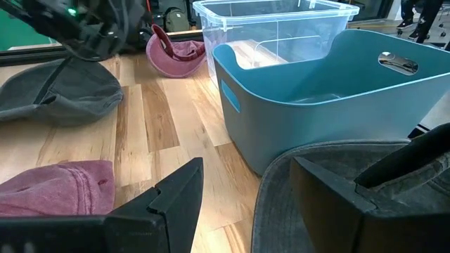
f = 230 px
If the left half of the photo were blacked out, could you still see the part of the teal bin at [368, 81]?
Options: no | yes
yes

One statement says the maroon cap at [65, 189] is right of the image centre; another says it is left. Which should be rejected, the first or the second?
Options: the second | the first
the first

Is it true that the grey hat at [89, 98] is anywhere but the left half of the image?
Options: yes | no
no

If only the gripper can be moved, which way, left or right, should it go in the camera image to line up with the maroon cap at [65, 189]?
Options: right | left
left

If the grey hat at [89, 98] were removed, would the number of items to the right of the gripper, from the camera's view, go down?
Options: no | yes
no

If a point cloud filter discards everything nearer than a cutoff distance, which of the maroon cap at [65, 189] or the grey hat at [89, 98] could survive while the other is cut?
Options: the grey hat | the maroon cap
the grey hat

